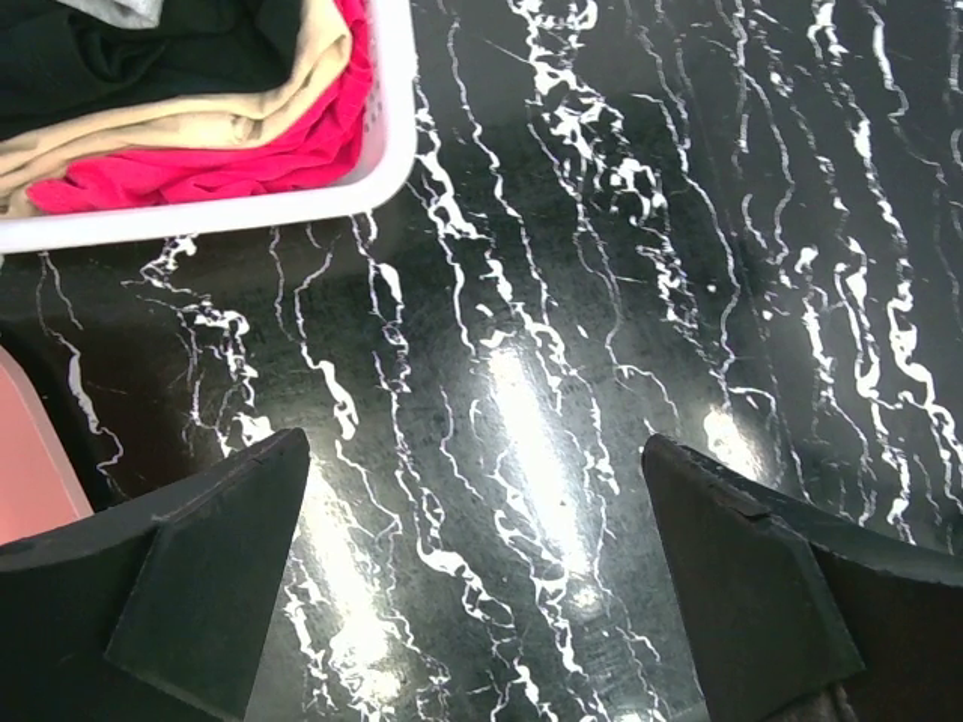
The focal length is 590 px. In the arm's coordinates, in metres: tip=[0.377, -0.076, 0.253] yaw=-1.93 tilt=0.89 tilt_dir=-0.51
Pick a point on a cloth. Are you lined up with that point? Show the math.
Cloth: at (319, 149)
Going straight down, the gripper lands at: (412, 397)
Error right in the image: about -0.055 m
Error up in the image: about 0.131 m
Image right, in the arm's axes = (cos(yaw), sin(yaw)) = (cos(-1.93), sin(-1.93)) = (-0.352, -0.936)
Image up, in the arm's axes = (-sin(yaw), cos(yaw)) = (0.936, -0.352)
Move = error right * image right + error up * image up = -0.055 * (-0.352, -0.936) + 0.131 * (0.936, -0.352) = (0.142, 0.005) m
Target = tip + move = (0.377, -0.076) + (0.142, 0.005) = (0.519, -0.071) m
Distance to move = sqrt(0.142^2 + 0.005^2) = 0.142 m
Lined up (within 0.02 m)? 0.142 >= 0.02, so no
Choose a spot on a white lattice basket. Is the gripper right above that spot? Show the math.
White lattice basket: at (388, 146)
Going straight down, the gripper lands at: (412, 397)
Error right in the image: about -0.021 m
Error up in the image: about 0.124 m
Image right, in the arm's axes = (cos(yaw), sin(yaw)) = (cos(-1.93), sin(-1.93)) = (-0.352, -0.936)
Image up, in the arm's axes = (-sin(yaw), cos(yaw)) = (0.936, -0.352)
Move = error right * image right + error up * image up = -0.021 * (-0.352, -0.936) + 0.124 * (0.936, -0.352) = (0.123, -0.024) m
Target = tip + move = (0.377, -0.076) + (0.123, -0.024) = (0.500, -0.100) m
Distance to move = sqrt(0.123^2 + (-0.024)^2) = 0.125 m
Lined up (within 0.02 m)? 0.125 >= 0.02, so no
